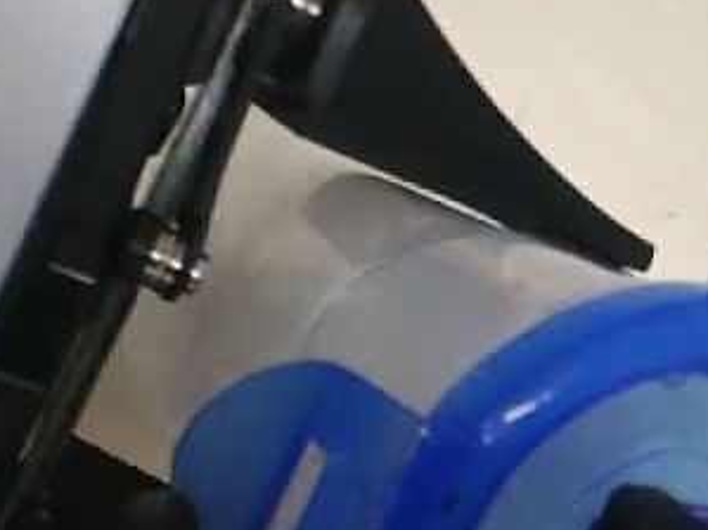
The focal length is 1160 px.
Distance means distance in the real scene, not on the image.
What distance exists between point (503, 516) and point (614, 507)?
0.43 inches

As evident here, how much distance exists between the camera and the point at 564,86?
0.993 feet

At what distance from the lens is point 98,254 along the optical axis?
0.14 meters

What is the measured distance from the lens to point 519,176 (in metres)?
0.17

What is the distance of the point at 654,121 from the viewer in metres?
0.30

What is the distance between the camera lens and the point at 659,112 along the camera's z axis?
0.30 metres

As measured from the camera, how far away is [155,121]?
0.470 feet

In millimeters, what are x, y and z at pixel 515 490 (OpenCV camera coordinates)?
(16, 22, 115)

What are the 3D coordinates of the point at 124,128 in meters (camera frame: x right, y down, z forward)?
(-0.028, -0.016, 0.141)

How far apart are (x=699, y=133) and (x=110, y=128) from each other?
0.20 metres

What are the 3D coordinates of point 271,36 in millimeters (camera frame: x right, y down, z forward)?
(-11, -29, 150)

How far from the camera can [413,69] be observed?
159 mm

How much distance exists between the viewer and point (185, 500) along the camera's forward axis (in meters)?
0.11

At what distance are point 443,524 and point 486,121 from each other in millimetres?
69

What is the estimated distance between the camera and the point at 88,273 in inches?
5.49

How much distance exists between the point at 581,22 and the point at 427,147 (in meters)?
0.16
